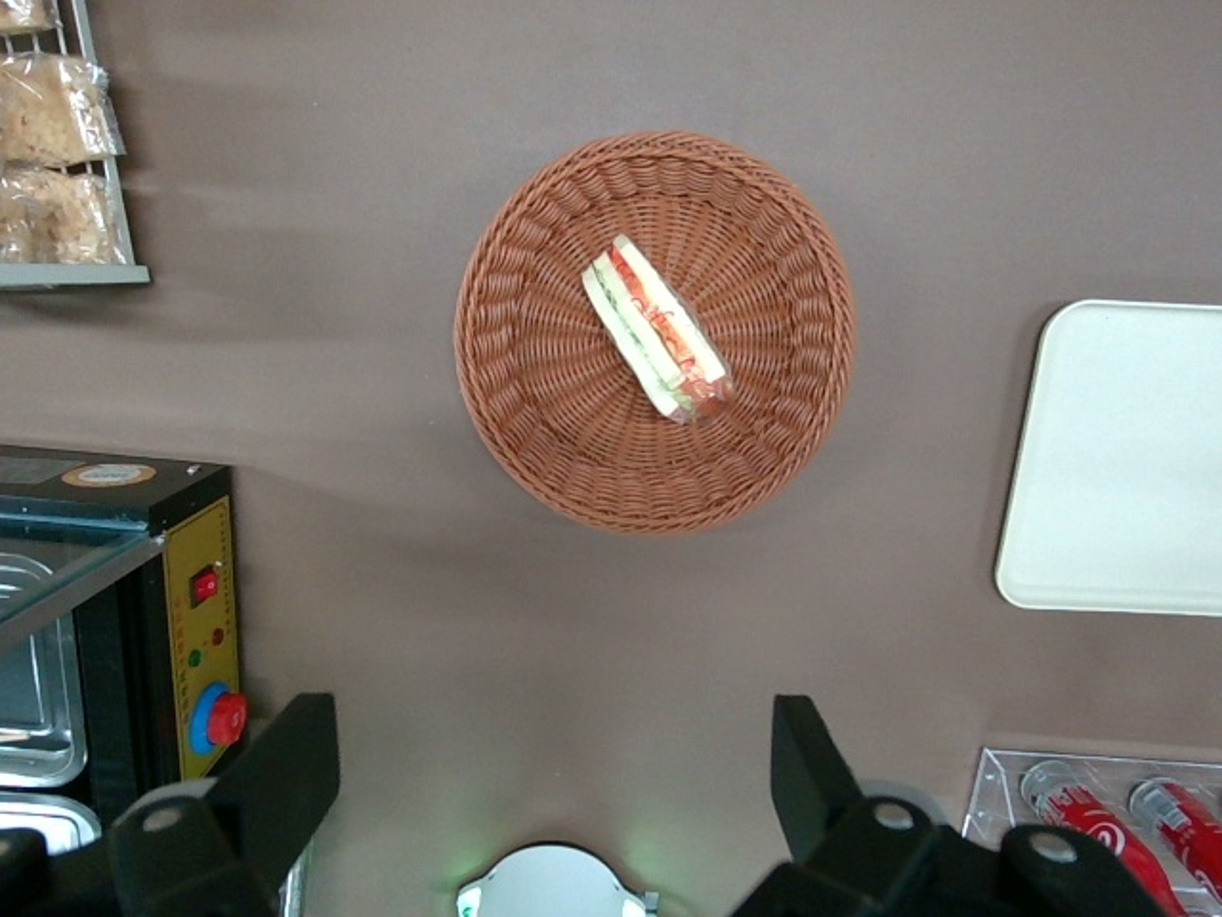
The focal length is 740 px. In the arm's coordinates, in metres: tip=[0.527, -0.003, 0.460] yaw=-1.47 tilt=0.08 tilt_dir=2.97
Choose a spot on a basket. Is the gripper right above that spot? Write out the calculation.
Basket: pixel (545, 430)
Where the gripper would land: (609, 401)
Offset right in the picture ≈ -0.052 m
Offset up in the picture ≈ -0.023 m
Picture right, in the arm's axes = (cos(yaw), sin(yaw)) = (cos(-1.47), sin(-1.47)) = (0.101, -0.995)
Picture up, in the arm's axes = (-sin(yaw), cos(yaw)) = (0.995, 0.101)
Move = offset right × picture right + offset up × picture up = -0.052 × (0.101, -0.995) + (-0.023) × (0.995, 0.101) = (-0.028, 0.049) m
Goal = tip + move = (0.527, -0.003) + (-0.028, 0.049) = (0.499, 0.046) m
Length of the move = √((-0.028)² + 0.049²) = 0.056 m
Lined up (within 0.02 m)? 0.056 ≥ 0.02, so no
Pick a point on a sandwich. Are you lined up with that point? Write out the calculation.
Sandwich: pixel (655, 329)
Where the gripper would land: (609, 401)
Offset right in the picture ≈ 0.034 m
Offset up in the picture ≈ 0.062 m
Picture right, in the arm's axes = (cos(yaw), sin(yaw)) = (cos(-1.47), sin(-1.47)) = (0.101, -0.995)
Picture up, in the arm's axes = (-sin(yaw), cos(yaw)) = (0.995, 0.101)
Move = offset right × picture right + offset up × picture up = 0.034 × (0.101, -0.995) + 0.062 × (0.995, 0.101) = (0.065, -0.028) m
Goal = tip + move = (0.527, -0.003) + (0.065, -0.028) = (0.592, -0.031) m
Length of the move = √(0.065² + (-0.028)²) = 0.071 m
Lined up (within 0.02 m)? 0.071 ≥ 0.02, so no
